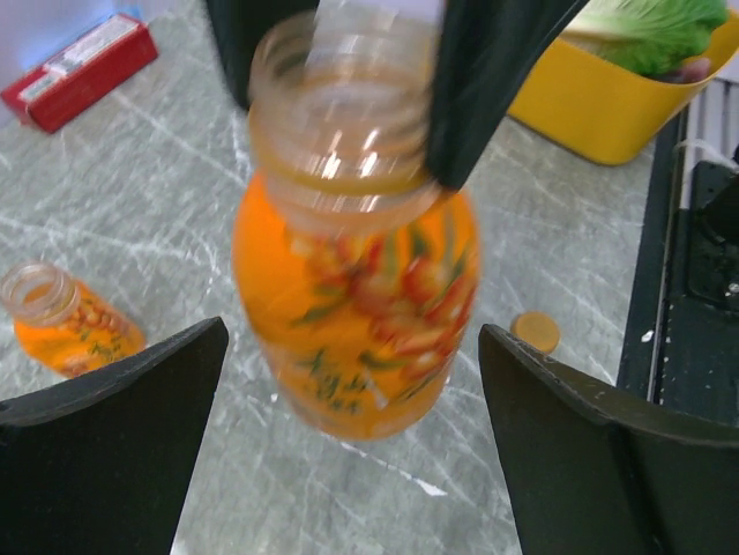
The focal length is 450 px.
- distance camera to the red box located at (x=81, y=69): 51.8 centimeters
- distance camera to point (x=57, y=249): 43.3 centimeters
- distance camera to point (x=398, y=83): 8.6 centimeters
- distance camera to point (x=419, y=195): 8.4 centimeters
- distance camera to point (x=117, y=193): 47.3 centimeters
